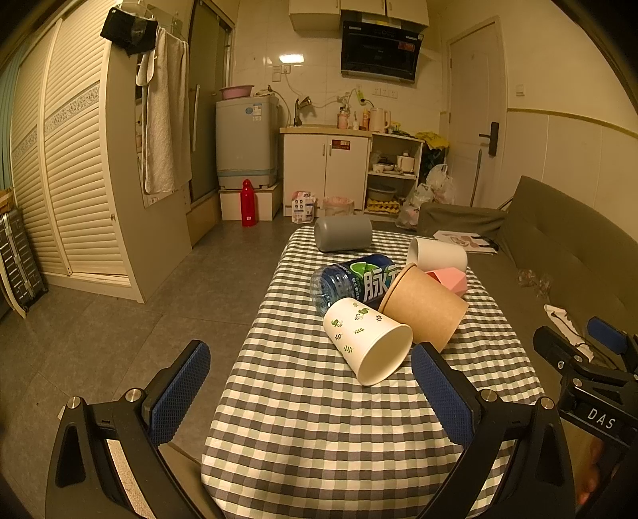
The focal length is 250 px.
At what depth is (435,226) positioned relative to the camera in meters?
1.148

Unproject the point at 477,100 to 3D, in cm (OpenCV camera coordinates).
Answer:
(130.0, -134.3, 120.4)

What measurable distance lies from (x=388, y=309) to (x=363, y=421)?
0.381ft

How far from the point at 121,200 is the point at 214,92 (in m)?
1.379

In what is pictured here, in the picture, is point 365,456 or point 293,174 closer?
point 365,456

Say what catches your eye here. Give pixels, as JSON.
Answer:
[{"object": "wall tiles", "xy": [291, 59]}]

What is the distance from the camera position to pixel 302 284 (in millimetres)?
381

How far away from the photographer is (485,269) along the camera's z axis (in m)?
0.842

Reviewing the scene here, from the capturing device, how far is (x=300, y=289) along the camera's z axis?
369mm

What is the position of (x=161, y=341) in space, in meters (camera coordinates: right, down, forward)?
(-0.625, 0.286, 0.869)

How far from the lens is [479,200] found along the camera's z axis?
1.428 meters

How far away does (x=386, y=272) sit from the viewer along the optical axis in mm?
312

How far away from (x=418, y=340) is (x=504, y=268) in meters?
0.993

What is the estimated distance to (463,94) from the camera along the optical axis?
1363 millimetres

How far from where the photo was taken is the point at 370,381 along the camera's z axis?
22.5cm

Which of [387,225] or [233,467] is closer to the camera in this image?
[233,467]

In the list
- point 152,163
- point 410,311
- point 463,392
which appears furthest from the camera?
point 152,163

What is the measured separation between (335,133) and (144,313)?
181.6 centimetres
